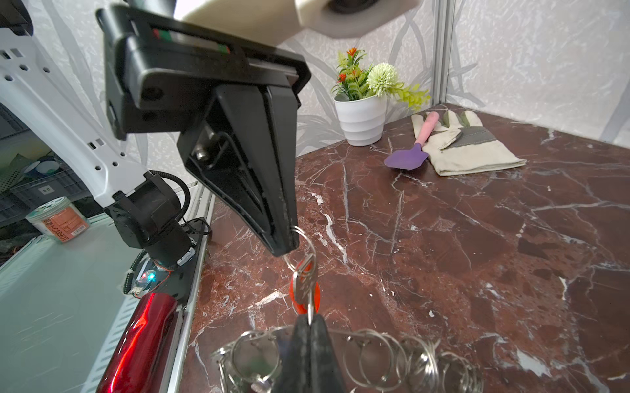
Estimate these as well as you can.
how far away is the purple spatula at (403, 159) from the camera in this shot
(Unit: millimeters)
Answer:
459 millimeters
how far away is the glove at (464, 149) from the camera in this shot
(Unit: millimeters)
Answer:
448 millimeters
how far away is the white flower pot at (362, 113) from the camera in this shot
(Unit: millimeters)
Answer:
517 millimeters
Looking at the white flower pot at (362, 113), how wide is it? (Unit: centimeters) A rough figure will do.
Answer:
11 centimeters
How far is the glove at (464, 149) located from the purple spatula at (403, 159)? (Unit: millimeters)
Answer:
120 millimeters
